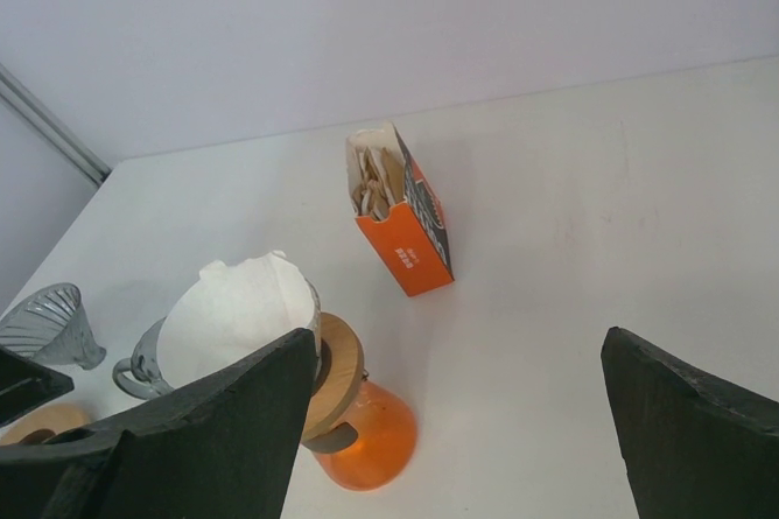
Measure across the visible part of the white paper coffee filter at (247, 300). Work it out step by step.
Real size ≈ 9.6 cm
Endpoints: (158, 343), (302, 275)
Size in the image = sqrt((302 - 158)^2 + (343 - 275)^2) = 159 px
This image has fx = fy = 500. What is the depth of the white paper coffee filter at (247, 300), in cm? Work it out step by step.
Depth = focal length * real size / size in the image = 500 * 9.6 / 159 = 30.2 cm
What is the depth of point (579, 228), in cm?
54.9
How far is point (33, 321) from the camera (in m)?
0.582
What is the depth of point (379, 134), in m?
0.530
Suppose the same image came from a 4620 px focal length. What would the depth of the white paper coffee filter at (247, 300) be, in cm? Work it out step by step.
Depth = focal length * real size / size in the image = 4620 * 9.6 / 159 = 278.9 cm
